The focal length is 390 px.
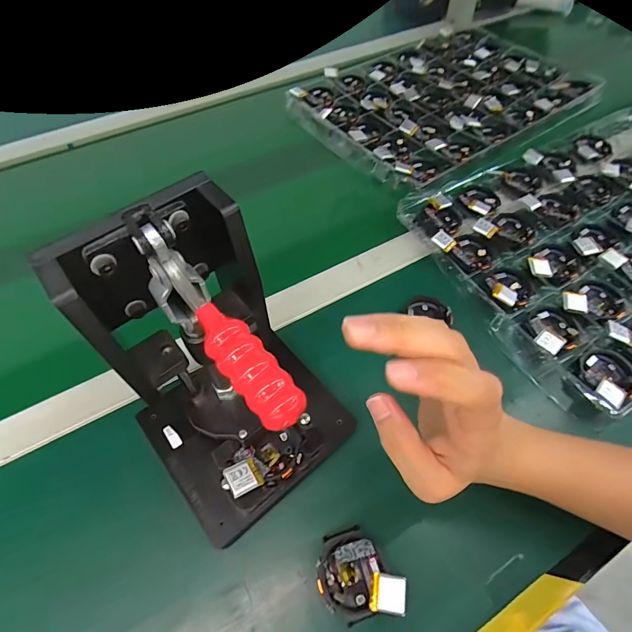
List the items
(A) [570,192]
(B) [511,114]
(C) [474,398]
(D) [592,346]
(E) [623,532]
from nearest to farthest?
(C) [474,398] → (E) [623,532] → (D) [592,346] → (A) [570,192] → (B) [511,114]

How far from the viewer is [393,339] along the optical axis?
16.2 centimetres

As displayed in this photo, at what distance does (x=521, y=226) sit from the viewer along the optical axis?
0.460 m

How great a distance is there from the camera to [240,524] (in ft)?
0.939

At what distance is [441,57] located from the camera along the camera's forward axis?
698 millimetres

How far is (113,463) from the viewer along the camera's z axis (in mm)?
332

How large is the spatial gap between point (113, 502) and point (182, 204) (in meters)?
0.249

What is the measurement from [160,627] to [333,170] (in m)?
0.527

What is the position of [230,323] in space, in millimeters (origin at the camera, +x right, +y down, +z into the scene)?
(-38, 3, 172)

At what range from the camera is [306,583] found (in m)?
0.281

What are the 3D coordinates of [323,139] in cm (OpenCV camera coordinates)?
(1.0, -26.0, 57.8)

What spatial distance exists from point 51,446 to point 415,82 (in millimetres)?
710

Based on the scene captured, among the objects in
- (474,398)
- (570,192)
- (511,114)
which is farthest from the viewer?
(511,114)

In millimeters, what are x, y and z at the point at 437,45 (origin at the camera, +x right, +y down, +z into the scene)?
(221, -492, 715)

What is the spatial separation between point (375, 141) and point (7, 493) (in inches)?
22.58

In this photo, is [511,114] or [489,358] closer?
[489,358]

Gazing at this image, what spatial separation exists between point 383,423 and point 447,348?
0.063 meters

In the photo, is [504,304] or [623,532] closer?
[623,532]

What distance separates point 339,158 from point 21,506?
0.523 m

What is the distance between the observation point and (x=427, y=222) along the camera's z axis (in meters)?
0.461

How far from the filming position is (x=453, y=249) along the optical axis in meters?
0.432

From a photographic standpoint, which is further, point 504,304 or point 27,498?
point 504,304

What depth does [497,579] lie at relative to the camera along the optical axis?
28.1 centimetres
